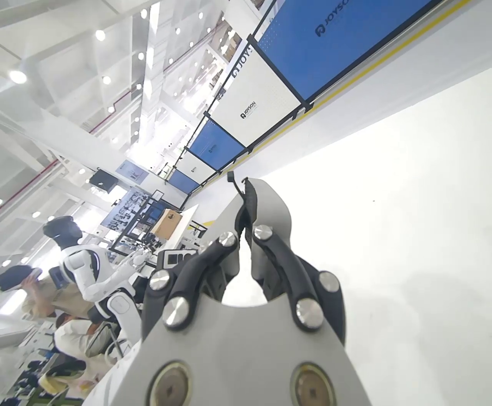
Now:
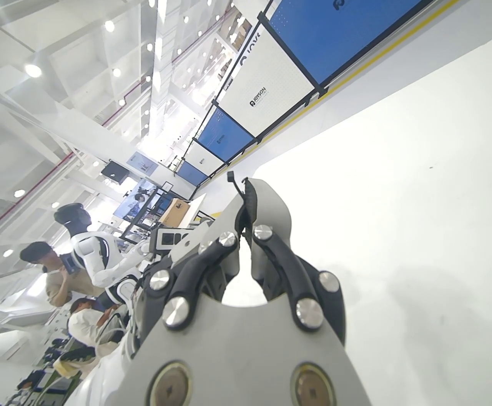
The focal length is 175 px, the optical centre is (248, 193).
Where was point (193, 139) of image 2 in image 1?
[184, 148]
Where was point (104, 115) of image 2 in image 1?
[92, 122]
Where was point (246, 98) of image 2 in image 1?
[237, 110]
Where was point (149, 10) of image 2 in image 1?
[141, 21]
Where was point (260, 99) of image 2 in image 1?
[251, 112]
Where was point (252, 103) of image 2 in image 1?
[243, 115]
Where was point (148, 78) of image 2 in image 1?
[139, 86]
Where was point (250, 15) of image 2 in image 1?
[240, 29]
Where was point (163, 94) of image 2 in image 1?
[154, 102]
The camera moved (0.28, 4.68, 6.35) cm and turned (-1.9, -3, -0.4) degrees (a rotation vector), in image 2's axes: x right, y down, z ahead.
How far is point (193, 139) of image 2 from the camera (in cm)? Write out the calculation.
Same point in image 1: (184, 148)
Lens distortion: small
Without the rotation = (184, 148) rotated by (1.9, 3, 0.4) degrees = (194, 142)
Disparity in y = 142 - 139 = 3 px, too small to triangulate
Depth by eye ~ 383.8 cm
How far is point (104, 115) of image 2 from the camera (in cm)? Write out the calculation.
Same point in image 1: (92, 122)
Lens distortion: too large to triangulate
Depth by eye ~ 503.7 cm
